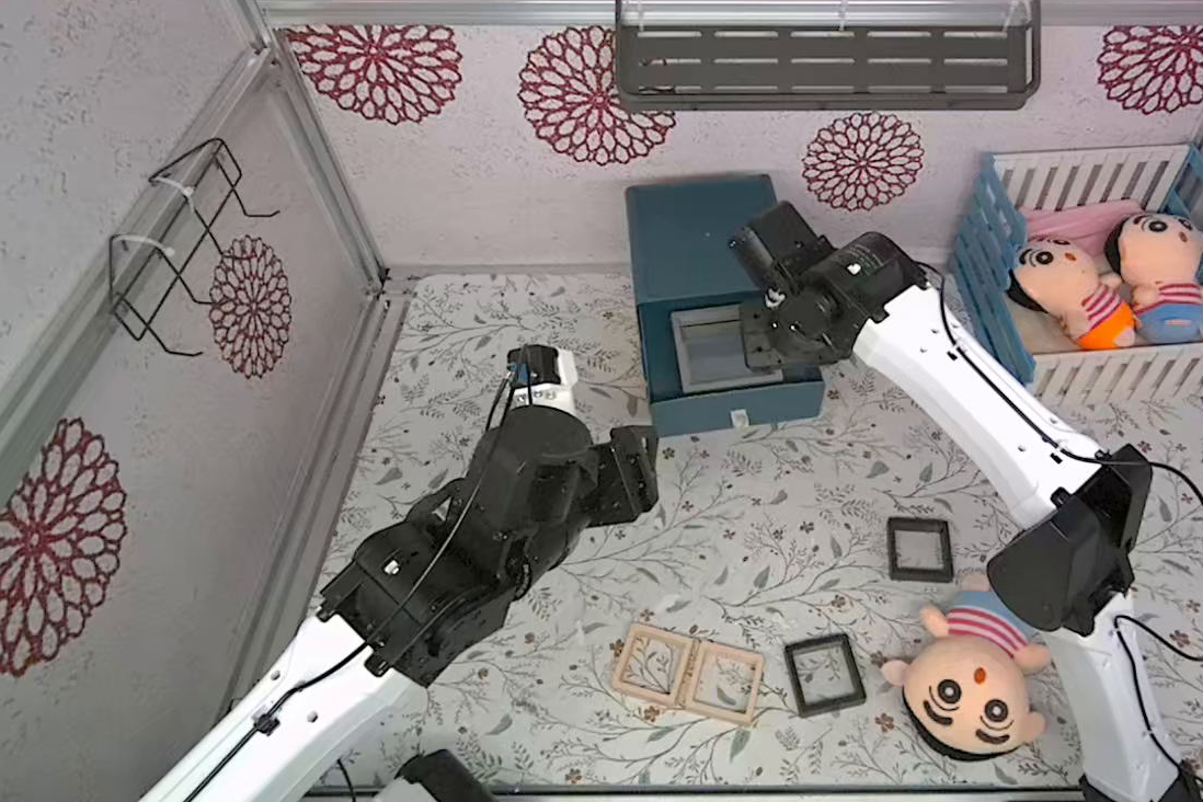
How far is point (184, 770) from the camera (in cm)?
41.9
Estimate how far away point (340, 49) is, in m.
1.001
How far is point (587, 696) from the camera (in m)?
0.847
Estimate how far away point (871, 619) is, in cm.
90.1
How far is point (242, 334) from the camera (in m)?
0.959
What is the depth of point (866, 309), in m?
0.580
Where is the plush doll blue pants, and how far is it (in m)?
(1158, 254), 1.039 m
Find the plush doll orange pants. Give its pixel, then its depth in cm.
(1055, 279), 105.1 cm
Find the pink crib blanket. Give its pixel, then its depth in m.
(1096, 222), 1.154 m
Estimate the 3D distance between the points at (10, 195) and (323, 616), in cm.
46.9
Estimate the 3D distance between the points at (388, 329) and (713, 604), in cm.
64.2
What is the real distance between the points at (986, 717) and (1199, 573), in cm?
36.1
